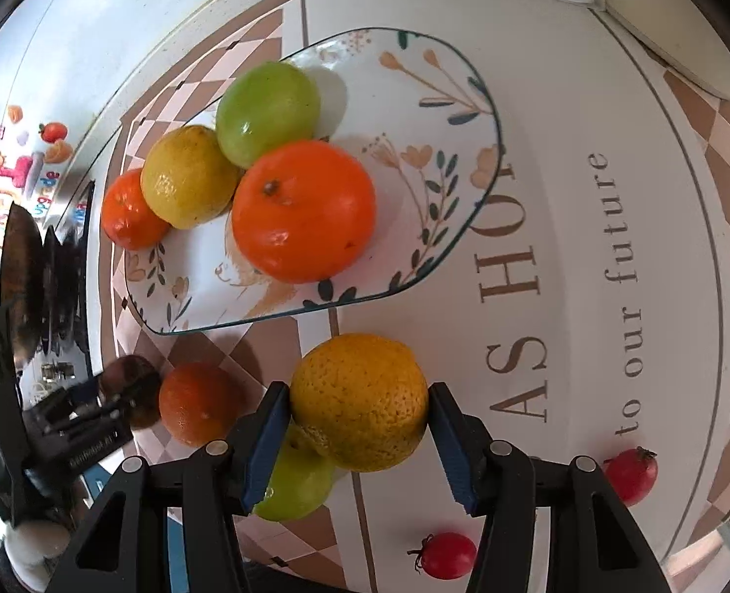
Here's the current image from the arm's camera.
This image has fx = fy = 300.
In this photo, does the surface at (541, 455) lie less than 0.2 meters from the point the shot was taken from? Yep
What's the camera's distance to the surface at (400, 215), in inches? Depth: 5.3 inches.
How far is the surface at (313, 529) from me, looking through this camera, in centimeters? Its depth is about 15.8 centimeters.
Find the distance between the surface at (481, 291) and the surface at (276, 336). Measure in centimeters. It comes to 11.3 centimeters.
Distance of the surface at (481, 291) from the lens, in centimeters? Looks like 12.9 centimeters.
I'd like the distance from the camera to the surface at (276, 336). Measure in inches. Close to 6.6 inches.
